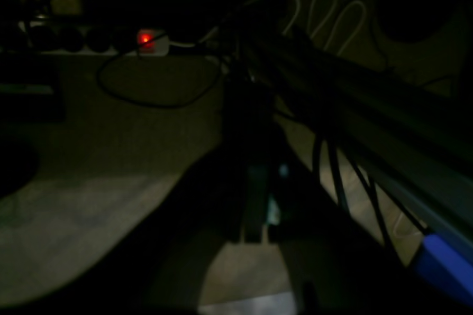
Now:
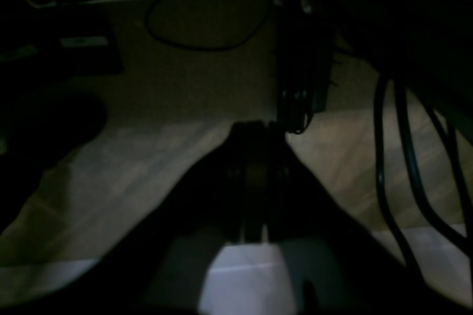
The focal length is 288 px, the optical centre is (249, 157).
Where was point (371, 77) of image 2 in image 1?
[306, 140]
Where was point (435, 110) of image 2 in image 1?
[359, 166]
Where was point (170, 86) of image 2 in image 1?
[114, 139]
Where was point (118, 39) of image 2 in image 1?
[64, 89]
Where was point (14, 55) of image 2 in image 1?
out of view
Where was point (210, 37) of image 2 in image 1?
[161, 95]
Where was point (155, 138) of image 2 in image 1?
[92, 192]
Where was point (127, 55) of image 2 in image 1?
[72, 105]
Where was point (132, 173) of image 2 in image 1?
[59, 230]
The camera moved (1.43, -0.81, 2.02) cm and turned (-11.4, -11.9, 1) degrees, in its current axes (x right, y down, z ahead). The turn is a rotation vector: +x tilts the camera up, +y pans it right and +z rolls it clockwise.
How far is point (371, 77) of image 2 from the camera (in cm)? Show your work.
In image 1: (306, 140)
Lens distortion: small
Without the rotation = (306, 140) rotated by (11.4, 11.9, -1) degrees = (374, 76)
Shift in x = 374 − 371 = 3 px, too small to triangulate
Estimated depth ≈ 73.8 cm
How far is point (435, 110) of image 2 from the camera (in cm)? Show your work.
In image 1: (359, 166)
Lens distortion: small
Without the rotation = (359, 166) rotated by (11.4, 11.9, -1) degrees = (437, 103)
Shift in y = 103 − 110 = -7 px, too small to triangulate
Estimated depth ≈ 20.2 cm
